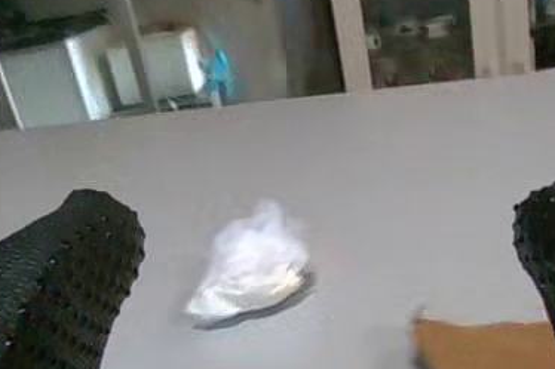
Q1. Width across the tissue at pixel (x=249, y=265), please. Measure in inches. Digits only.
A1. 1.8

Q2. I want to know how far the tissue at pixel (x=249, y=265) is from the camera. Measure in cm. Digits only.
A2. 29.1

